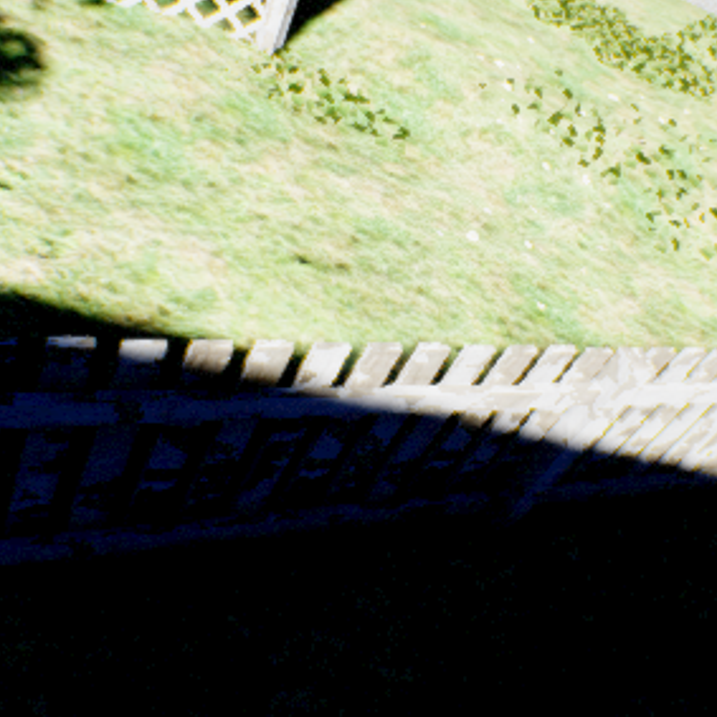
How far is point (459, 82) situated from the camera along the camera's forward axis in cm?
647

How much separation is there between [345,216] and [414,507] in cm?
218

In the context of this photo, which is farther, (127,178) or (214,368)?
(127,178)

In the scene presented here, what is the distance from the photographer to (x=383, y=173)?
5.69 m

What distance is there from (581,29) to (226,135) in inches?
194

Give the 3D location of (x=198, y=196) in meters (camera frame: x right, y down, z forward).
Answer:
(-0.93, -0.98, 4.82)

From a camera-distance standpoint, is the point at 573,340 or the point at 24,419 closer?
the point at 24,419

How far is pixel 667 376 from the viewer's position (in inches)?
137

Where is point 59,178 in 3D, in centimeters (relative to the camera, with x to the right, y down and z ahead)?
(-161, -101, 452)

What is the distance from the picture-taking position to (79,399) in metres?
2.46

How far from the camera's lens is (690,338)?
585cm

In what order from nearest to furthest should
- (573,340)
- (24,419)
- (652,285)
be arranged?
(24,419)
(573,340)
(652,285)

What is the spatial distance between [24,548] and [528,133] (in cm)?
487

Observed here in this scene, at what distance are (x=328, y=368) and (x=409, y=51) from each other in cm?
464

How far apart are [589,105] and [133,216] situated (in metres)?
4.50

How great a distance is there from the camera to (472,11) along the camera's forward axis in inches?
298

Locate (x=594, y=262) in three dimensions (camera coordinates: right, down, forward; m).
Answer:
(1.83, -0.76, 6.08)

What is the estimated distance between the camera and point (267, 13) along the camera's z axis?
596cm

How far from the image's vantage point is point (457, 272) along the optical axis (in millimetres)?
5231

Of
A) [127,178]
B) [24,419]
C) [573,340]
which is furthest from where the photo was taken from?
[573,340]

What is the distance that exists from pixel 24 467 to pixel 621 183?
542cm

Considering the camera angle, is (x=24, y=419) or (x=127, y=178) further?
(x=127, y=178)

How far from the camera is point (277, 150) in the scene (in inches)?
209
